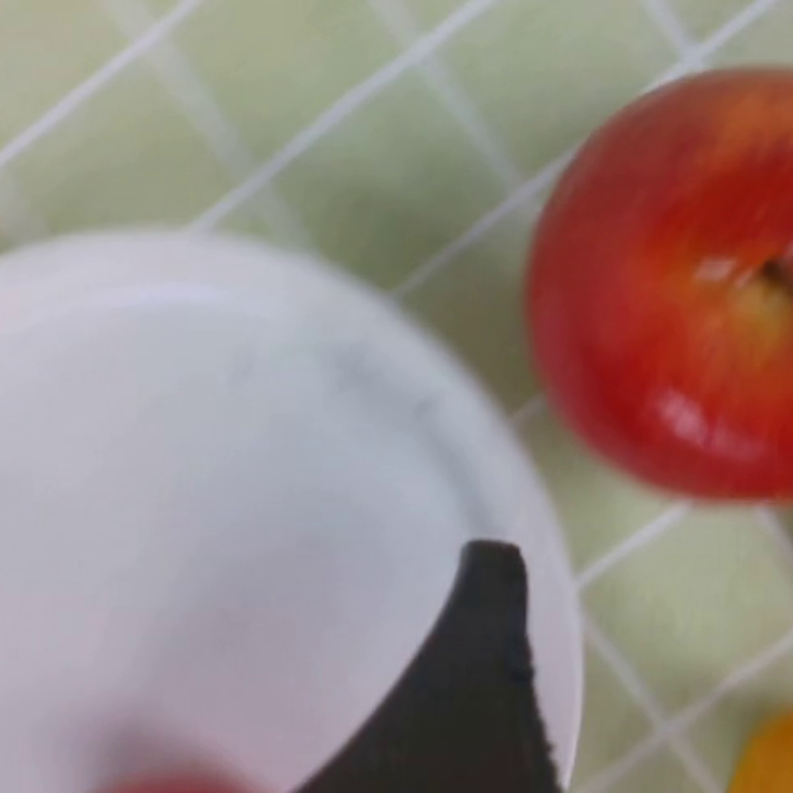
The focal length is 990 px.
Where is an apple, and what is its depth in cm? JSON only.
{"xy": [754, 268], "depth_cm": 16.4}
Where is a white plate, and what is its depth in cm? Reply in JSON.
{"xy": [213, 474], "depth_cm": 22.8}
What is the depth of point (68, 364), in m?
0.227
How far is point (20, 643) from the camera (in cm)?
23.2
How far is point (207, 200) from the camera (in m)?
0.230
